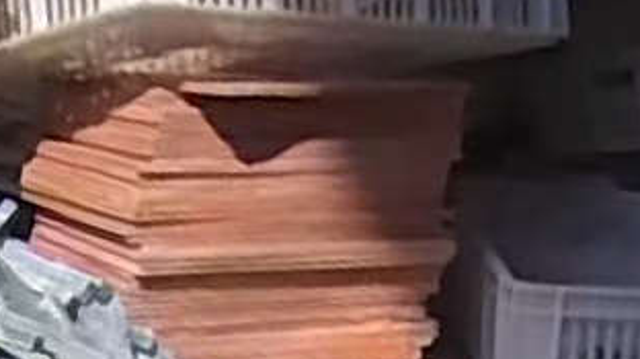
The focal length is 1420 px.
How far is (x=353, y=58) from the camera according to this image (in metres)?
1.510

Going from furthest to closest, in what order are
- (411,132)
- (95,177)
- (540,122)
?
1. (540,122)
2. (411,132)
3. (95,177)

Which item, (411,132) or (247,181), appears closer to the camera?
(247,181)

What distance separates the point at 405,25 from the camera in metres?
1.465

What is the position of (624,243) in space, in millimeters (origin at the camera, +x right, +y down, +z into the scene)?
(418, 87, 1997)

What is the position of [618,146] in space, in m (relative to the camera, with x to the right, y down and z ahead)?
(0.455, -0.050, 2.217)

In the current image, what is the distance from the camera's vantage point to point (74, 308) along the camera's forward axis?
714 millimetres

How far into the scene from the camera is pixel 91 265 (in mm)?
1264

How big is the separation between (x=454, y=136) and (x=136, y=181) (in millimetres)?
410

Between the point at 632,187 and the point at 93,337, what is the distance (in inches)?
58.90

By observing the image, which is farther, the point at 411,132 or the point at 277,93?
the point at 411,132

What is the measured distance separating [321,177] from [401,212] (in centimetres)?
11.2

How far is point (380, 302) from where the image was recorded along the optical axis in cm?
140.3

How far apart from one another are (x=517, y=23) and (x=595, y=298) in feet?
1.179

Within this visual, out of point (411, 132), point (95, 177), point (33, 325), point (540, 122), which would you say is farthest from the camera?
point (540, 122)

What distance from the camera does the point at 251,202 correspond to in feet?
4.214

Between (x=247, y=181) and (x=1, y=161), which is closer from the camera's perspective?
(x=247, y=181)

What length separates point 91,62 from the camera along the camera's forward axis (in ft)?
4.249

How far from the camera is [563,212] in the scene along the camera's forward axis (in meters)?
1.991

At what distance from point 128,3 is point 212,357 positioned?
356 mm

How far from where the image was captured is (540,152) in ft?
7.289

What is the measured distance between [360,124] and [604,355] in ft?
1.134

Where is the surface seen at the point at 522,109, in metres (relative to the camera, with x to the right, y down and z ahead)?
(0.297, -0.103, 2.126)
